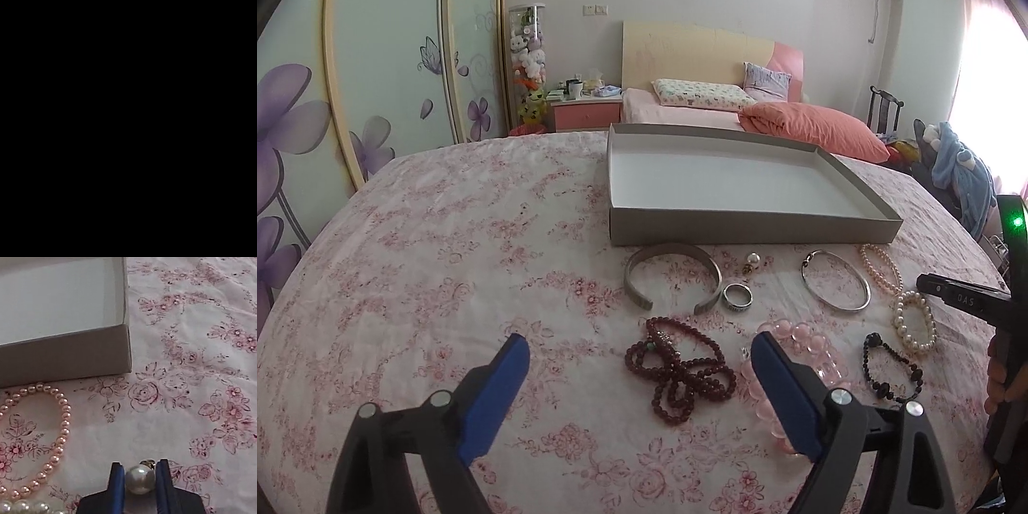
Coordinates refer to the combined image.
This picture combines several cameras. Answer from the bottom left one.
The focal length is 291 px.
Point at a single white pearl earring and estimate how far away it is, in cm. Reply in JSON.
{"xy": [139, 481], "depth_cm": 12.1}
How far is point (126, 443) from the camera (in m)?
0.143
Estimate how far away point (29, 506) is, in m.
0.120
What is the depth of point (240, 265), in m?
0.266
